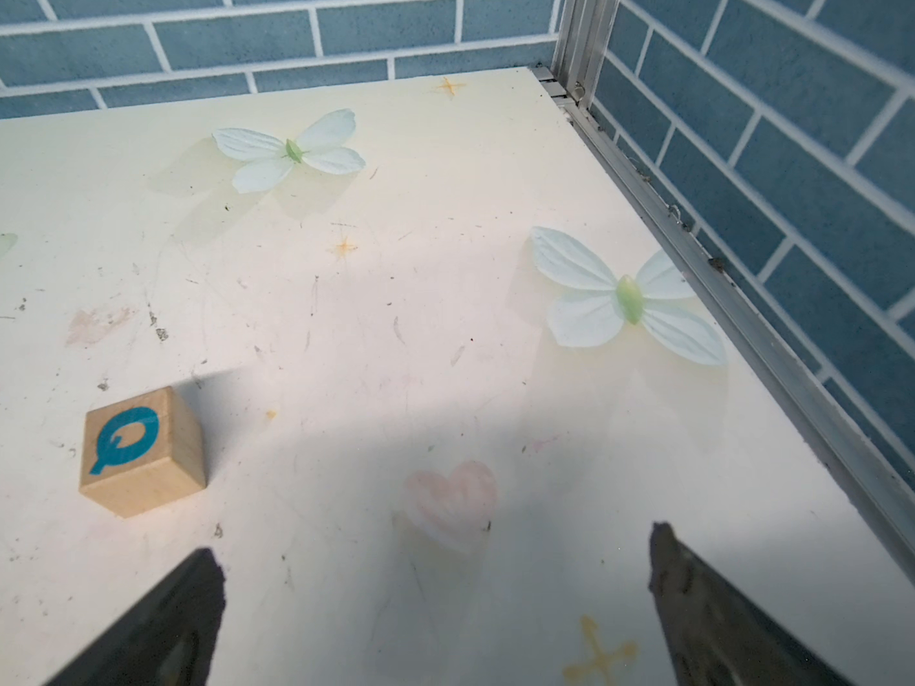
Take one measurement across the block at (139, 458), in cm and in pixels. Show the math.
True size ≈ 3.9 cm
Edge pixels: (121, 402), (156, 507)
Apparent size = √((156 - 121)² + (507 - 402)²) = 111 px
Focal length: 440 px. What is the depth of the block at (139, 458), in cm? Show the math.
Distance from the camera = focal length · true size / apparent size = 440 · 3.9 / 111 = 15.5 cm
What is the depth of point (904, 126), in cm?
20.2
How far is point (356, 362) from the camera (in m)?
0.210
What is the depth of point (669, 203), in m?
0.359
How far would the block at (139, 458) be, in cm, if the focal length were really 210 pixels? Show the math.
Distance from the camera = focal length · true size / apparent size = 210 · 3.9 / 111 = 7.4 cm
